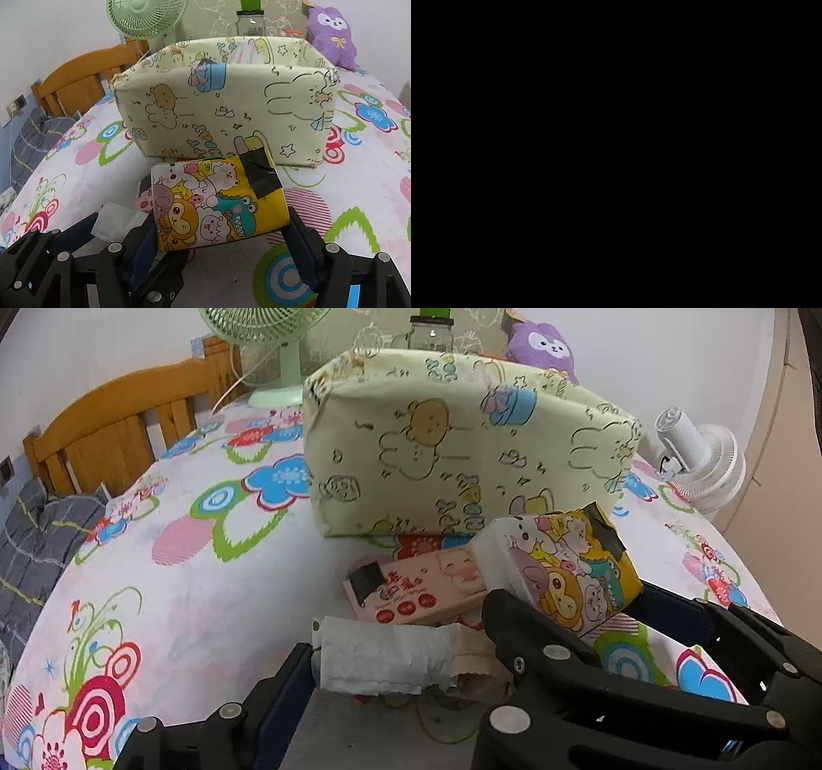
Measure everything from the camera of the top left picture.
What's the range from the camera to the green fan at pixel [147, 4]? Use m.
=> 0.305 meters.
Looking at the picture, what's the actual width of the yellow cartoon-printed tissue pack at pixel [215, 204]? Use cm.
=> 4.7 centimeters.
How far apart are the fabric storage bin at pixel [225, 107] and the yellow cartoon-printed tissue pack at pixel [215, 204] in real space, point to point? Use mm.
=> 78 millimeters.
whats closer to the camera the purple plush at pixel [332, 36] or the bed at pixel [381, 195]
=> The bed.
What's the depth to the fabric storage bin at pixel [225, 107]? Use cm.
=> 14.4 centimeters.
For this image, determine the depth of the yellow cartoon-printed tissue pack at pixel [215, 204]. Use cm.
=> 10.0 centimeters.
